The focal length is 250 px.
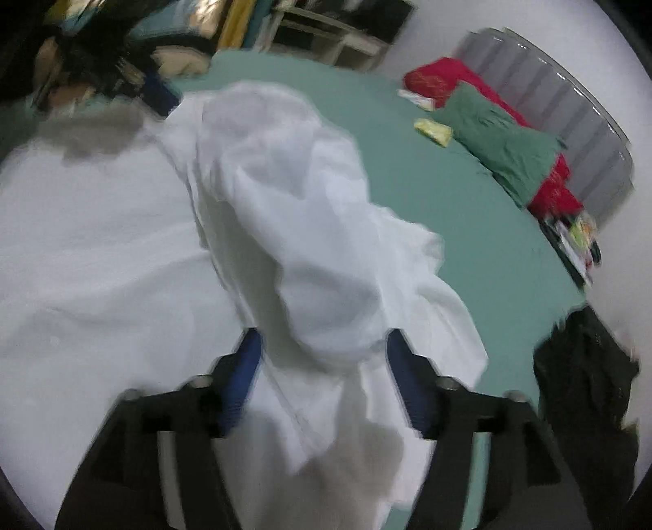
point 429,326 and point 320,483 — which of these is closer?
point 320,483

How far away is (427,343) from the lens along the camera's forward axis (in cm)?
17.2

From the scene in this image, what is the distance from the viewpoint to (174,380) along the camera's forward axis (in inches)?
4.12

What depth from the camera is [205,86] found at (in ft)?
1.066

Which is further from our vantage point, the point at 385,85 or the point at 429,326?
the point at 385,85

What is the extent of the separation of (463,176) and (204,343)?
0.628 metres

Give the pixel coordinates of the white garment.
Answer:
(294, 228)

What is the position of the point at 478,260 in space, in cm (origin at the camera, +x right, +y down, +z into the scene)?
(21.4, -1.4, 30.4)

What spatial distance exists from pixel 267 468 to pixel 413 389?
0.087 meters

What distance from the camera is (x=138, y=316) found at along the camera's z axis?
0.366ft

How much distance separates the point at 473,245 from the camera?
1.066 ft

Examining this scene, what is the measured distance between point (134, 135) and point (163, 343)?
24.8 centimetres

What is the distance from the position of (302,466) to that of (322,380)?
0.053 metres

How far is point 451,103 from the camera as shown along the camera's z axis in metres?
0.901

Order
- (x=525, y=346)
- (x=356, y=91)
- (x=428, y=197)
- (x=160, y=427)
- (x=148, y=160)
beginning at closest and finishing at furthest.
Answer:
(x=160, y=427)
(x=148, y=160)
(x=525, y=346)
(x=428, y=197)
(x=356, y=91)

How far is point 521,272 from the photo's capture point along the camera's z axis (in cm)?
36.6

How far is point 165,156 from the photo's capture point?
0.624 ft

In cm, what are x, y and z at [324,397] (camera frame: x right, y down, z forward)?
(0.0, 7.3, 13.1)
